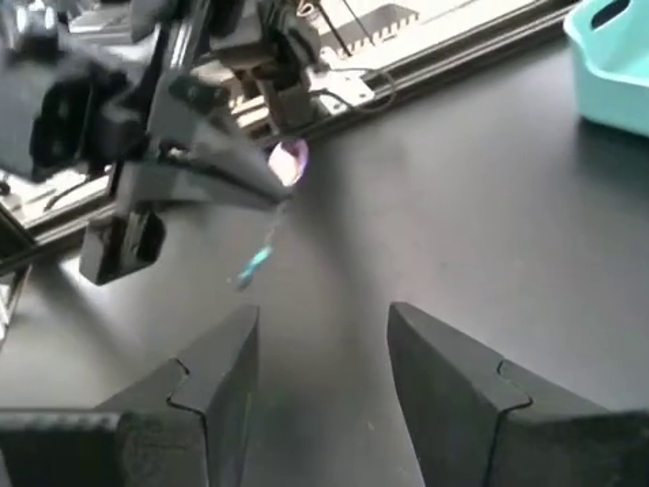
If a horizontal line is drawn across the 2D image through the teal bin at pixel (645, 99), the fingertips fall below it.
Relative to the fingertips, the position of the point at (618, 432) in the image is lower.
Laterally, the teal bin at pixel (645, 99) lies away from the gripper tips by 241 millimetres right.
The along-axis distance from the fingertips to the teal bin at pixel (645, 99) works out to 224 millimetres.
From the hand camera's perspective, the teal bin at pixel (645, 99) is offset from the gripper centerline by 45 millimetres up.
